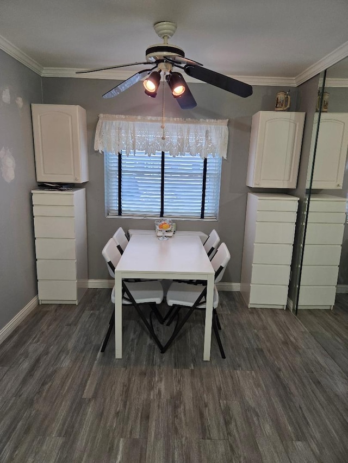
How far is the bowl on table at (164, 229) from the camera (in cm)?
327.1
